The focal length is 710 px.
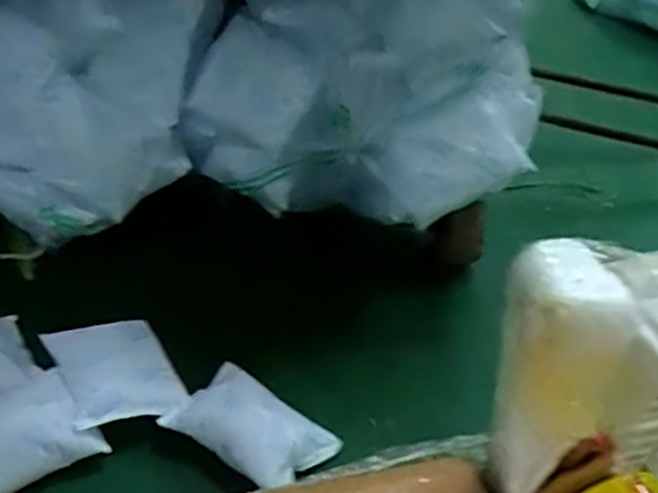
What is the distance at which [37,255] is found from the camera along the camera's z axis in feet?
2.752

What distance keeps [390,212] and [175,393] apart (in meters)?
0.309

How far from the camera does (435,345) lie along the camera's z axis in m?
1.059

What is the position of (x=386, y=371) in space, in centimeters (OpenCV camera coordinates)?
(8.7, 18.9, 106.5)

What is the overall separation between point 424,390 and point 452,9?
572 millimetres

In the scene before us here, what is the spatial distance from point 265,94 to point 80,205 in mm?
233

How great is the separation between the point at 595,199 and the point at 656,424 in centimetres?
83.4

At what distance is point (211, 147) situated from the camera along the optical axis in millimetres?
821

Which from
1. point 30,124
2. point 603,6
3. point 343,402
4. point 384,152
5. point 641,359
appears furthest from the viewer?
point 603,6

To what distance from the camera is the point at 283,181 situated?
0.805 meters

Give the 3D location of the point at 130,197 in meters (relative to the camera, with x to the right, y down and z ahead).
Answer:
(-0.221, -0.055, 0.794)

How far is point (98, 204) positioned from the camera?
2.545 ft

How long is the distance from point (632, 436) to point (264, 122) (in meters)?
0.474

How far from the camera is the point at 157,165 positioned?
805mm

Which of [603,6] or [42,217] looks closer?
[42,217]

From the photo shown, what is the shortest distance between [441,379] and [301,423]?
14.82 inches

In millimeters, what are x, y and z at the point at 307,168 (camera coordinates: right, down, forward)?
(-24, -88, 799)

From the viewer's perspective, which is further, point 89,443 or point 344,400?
point 344,400

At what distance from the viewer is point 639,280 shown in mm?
348

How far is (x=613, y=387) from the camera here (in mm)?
326

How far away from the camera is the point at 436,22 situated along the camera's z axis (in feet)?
2.491

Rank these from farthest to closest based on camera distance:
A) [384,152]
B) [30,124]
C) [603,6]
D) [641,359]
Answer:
[603,6], [384,152], [30,124], [641,359]

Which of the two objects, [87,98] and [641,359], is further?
[87,98]
